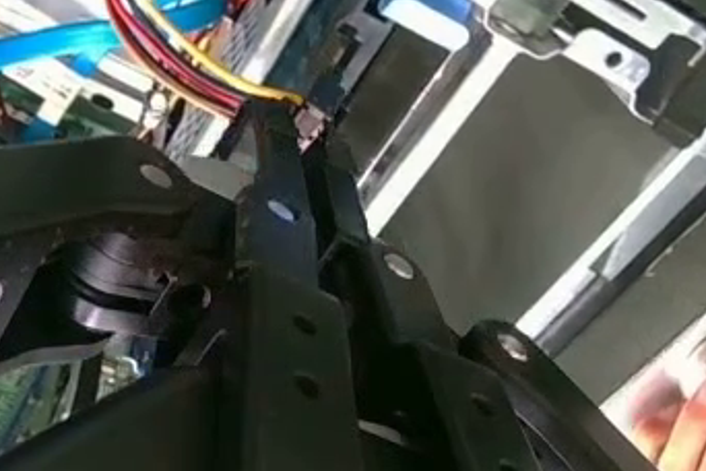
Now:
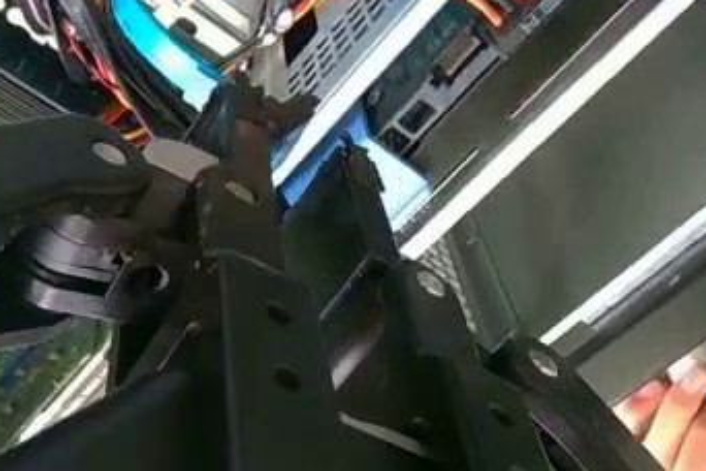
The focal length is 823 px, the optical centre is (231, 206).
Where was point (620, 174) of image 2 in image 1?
[523, 220]
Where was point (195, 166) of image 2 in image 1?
moved
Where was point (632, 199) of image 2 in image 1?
[532, 250]
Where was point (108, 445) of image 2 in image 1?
on the gripper
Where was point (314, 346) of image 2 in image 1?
on the gripper
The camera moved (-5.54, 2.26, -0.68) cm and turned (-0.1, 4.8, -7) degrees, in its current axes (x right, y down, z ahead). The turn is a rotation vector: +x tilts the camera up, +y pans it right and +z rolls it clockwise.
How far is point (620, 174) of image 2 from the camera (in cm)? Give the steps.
Same point in image 1: (523, 220)
Lens distortion: small
Without the rotation = (523, 220) rotated by (0.1, -4.8, 7) degrees = (444, 249)
Disparity in x = 444 − 620 = -176 px
Pixels from centre = 444 − 231 = 213 px
Depth = (focal length × move right − pixels from centre × move ahead) / disparity = (823 × (-5.54) − 213 × (-0.68)) / (-176) = (-4559.42 − (-144.84)) / (-176) = -4414.58 / (-176) = 25.1 cm
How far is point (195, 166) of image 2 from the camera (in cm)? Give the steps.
Same point in image 1: it moved, so can't triangulate
Estimated depth ≈ 12.8 cm
